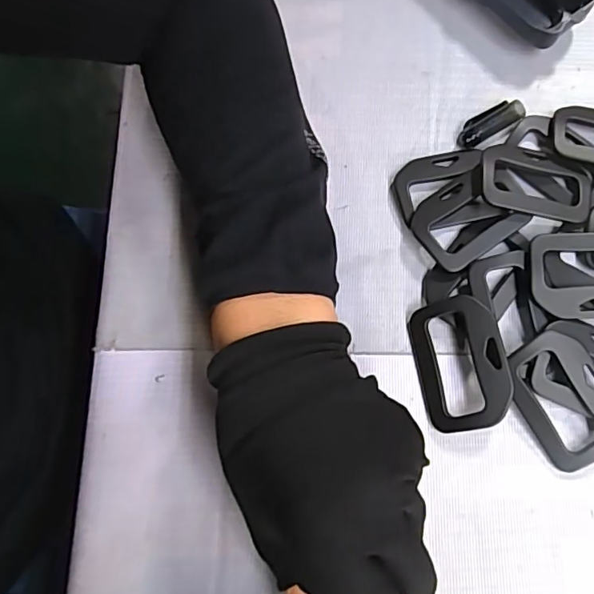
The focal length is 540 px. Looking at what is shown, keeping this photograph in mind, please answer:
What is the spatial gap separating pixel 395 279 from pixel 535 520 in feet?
0.421

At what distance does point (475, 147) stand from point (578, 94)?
0.075 meters

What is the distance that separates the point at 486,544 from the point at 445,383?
71 mm

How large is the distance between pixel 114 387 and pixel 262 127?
0.466 feet

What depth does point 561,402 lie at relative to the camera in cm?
23.9

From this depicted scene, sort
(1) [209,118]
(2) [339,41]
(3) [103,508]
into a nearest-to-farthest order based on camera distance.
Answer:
(1) [209,118]
(3) [103,508]
(2) [339,41]

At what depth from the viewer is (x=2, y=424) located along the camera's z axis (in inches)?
14.05

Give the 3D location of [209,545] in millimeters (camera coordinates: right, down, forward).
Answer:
(-34, 107, 262)

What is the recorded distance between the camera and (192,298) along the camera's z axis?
28.6 centimetres

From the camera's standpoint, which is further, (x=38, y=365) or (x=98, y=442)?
(x=38, y=365)

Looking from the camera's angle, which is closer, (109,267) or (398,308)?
(398,308)

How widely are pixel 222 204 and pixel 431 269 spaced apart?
0.106m

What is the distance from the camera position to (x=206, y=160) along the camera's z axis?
0.245 metres

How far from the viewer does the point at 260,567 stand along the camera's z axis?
0.256 metres

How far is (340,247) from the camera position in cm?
27.9

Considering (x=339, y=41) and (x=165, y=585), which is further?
(x=339, y=41)

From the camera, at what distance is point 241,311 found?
228 millimetres

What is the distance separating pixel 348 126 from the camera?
29.4 centimetres

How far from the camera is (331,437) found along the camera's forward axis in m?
0.194

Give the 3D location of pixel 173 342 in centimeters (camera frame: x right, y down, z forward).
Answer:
(-5.6, 2.0, 28.5)

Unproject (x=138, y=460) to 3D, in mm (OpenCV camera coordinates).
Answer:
(-67, 72, 277)

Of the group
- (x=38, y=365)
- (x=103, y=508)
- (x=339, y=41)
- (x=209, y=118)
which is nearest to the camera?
(x=209, y=118)

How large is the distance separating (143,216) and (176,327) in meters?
0.064
